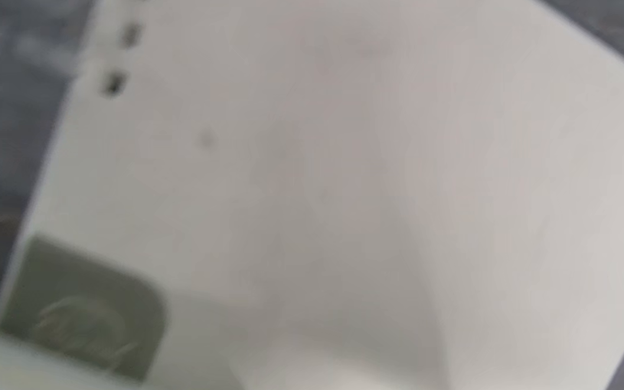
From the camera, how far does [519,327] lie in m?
0.103

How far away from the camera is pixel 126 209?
0.095 m

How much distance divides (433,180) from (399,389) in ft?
0.176

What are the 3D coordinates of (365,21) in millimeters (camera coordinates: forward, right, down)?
(95, 13, -37)

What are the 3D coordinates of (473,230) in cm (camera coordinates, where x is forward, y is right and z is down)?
(10.0, 4.2, 0.9)

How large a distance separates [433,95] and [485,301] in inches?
2.08

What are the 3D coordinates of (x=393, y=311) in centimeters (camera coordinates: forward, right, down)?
(10.1, 2.2, 2.9)

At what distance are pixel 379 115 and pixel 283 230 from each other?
35 millimetres

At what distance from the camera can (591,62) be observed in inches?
3.87

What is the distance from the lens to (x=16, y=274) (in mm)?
96

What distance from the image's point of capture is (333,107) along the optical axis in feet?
0.314

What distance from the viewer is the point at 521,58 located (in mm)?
97

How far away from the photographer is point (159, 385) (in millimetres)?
99

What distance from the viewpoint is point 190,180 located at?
0.095m

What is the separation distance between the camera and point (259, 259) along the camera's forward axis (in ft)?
0.320

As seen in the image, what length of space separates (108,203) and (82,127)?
16mm

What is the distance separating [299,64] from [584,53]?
0.072 meters
